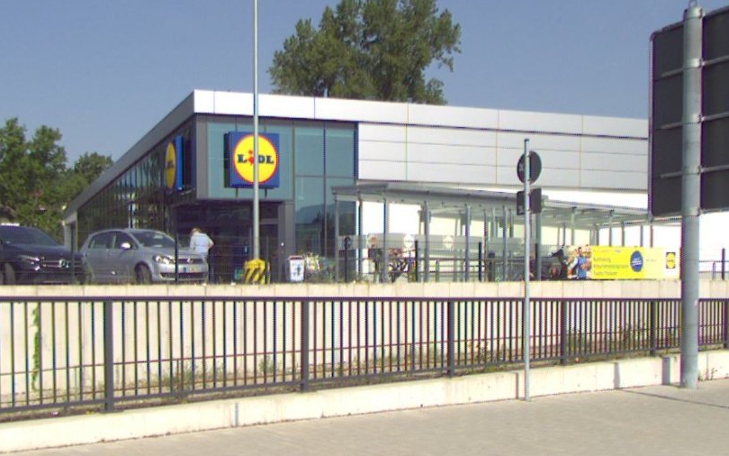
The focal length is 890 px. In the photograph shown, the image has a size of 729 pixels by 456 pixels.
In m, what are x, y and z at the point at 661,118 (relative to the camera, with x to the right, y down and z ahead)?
(4.72, -1.65, 15.57)

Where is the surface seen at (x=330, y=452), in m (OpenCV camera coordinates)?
(-0.30, 1.87, 7.68)

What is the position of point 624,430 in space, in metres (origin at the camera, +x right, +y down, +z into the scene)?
(2.69, 2.06, 9.74)

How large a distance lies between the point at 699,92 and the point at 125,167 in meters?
33.9

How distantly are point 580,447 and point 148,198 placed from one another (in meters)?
33.8

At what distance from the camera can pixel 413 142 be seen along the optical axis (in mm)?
36449

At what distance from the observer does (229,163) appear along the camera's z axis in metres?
32.8

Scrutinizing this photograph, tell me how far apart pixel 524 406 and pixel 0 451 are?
638cm

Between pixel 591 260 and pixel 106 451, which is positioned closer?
pixel 106 451

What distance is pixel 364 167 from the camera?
1395 inches

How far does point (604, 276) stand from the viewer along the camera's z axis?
97.5ft

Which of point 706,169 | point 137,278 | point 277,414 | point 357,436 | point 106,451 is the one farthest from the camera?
point 137,278

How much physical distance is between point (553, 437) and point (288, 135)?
85.7 ft

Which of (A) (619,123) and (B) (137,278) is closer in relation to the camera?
(B) (137,278)

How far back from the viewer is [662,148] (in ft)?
50.6

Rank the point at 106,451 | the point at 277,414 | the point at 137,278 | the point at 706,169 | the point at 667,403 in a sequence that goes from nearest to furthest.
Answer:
the point at 106,451
the point at 277,414
the point at 667,403
the point at 706,169
the point at 137,278

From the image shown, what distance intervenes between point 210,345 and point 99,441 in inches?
463

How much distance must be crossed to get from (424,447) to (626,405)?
14.1 ft

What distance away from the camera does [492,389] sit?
1176 centimetres

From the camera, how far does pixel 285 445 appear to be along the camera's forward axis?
7.93 m

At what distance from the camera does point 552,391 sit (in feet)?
41.4

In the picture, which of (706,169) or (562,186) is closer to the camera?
(706,169)

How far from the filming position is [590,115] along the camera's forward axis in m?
40.4
